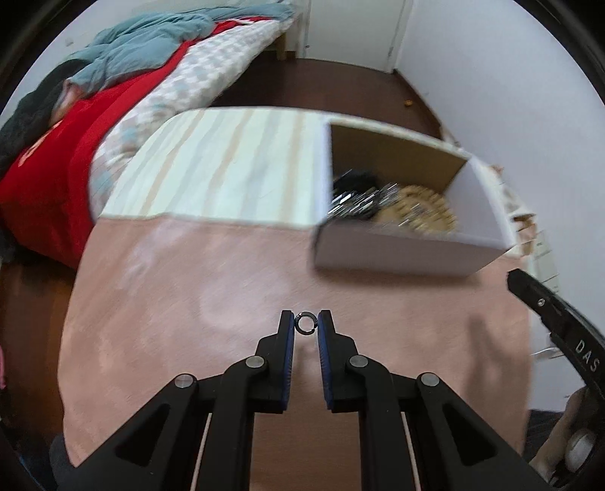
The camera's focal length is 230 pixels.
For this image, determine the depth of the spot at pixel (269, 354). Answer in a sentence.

The estimated depth of the spot at pixel (269, 354) from the camera is 3.2 inches.

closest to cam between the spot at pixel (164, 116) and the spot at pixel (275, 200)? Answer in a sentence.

Between the spot at pixel (275, 200) and the spot at pixel (164, 116), the nearer to the camera turns out to be the spot at pixel (275, 200).

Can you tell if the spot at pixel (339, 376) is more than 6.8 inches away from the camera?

No.

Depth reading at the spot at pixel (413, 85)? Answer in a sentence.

The spot at pixel (413, 85) sits 51.8 inches from the camera.

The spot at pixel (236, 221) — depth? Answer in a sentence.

The distance from the camera to the spot at pixel (236, 221) is 8.2 inches.

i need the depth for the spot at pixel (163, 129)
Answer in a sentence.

The estimated depth of the spot at pixel (163, 129) from the camera is 10.6 inches.

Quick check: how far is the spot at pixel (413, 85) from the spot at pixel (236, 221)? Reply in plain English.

Straight-line distance, the spot at pixel (413, 85) to the spot at pixel (236, 221): 77.4 inches.

